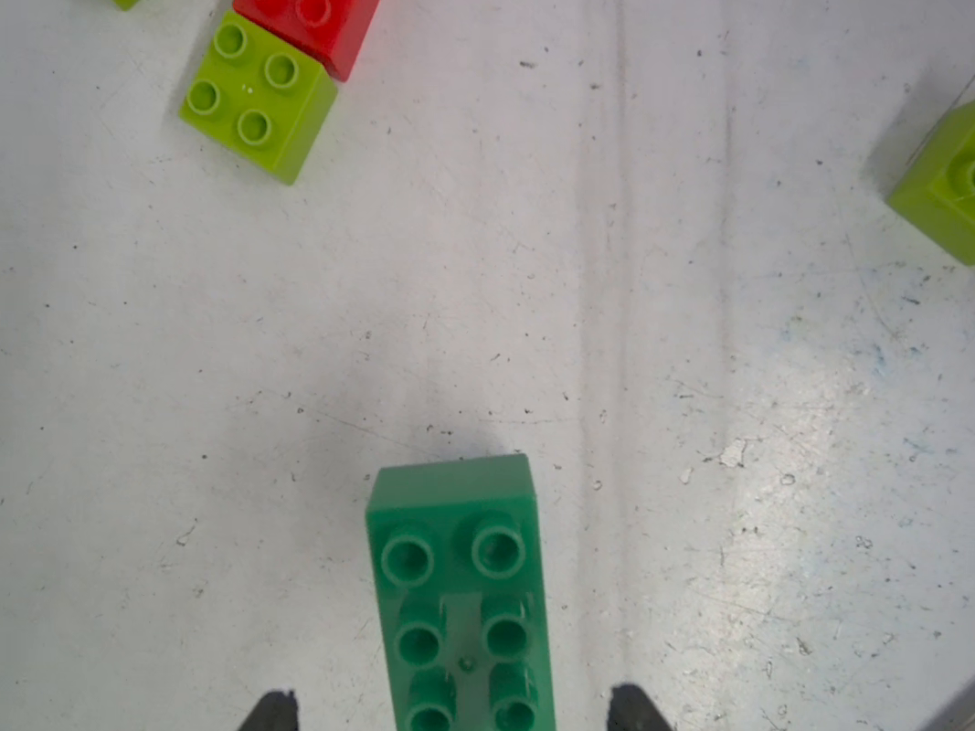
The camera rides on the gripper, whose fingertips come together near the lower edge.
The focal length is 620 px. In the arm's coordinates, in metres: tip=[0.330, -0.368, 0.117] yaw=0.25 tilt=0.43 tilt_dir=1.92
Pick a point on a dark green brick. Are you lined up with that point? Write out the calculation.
Dark green brick: pixel (468, 640)
Spot straight below the gripper: (445, 641)
Offset right in the picture ~ 0.005 m
Offset up in the picture ~ -0.001 m
Picture right, in the arm's axes = (cos(yaw), sin(yaw)) = (cos(0.25), sin(0.25)) = (0.969, 0.247)
Picture up, in the arm's axes = (-sin(yaw), cos(yaw)) = (-0.247, 0.969)
Move = offset right * picture right + offset up * picture up = 0.005 * (0.969, 0.247) + (-0.001) * (-0.247, 0.969) = (0.005, 0.000) m
Target = tip + move = (0.330, -0.368) + (0.005, 0.000) = (0.335, -0.368) m
Length of the move = sqrt(0.005**2 + 0.000**2) = 0.005 m
Lined up (within 0.02 m)? 0.005 < 0.02, so yes
